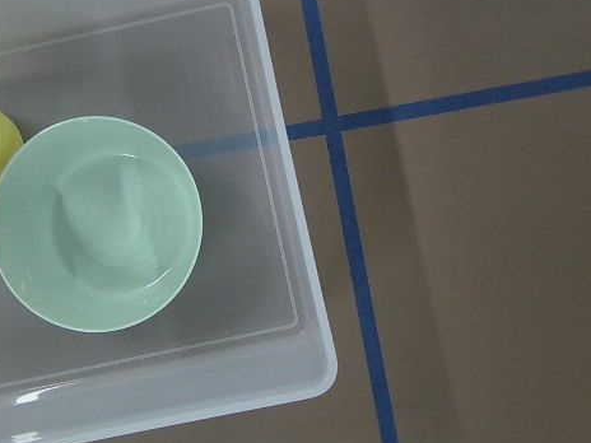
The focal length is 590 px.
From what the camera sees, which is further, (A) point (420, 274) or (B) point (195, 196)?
(A) point (420, 274)

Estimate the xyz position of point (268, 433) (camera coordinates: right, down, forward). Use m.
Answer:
(-0.017, 0.130, 0.367)

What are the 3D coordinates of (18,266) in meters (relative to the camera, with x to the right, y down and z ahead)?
(-0.158, 0.026, 0.334)

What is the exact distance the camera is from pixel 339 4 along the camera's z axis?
371mm

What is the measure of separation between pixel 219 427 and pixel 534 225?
230mm

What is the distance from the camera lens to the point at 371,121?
0.370m

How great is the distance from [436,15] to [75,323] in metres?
0.283

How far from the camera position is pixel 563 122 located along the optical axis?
37.0 centimetres

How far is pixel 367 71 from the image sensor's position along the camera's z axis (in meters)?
0.371

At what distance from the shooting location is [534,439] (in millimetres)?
367

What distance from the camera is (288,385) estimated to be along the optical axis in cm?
28.0

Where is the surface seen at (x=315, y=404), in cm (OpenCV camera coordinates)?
(1.2, 11.2, 36.7)

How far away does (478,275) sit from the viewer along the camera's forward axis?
369mm

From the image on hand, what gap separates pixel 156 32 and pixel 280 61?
3.21 inches

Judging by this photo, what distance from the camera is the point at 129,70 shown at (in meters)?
0.371

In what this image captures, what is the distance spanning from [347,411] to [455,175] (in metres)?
0.160

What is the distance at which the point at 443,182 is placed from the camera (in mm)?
370

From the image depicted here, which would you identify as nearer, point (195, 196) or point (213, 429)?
point (195, 196)

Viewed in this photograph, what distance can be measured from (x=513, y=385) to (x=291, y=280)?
150 mm

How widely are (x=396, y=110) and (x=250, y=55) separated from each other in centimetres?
9.8

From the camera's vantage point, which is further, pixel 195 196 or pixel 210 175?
pixel 210 175
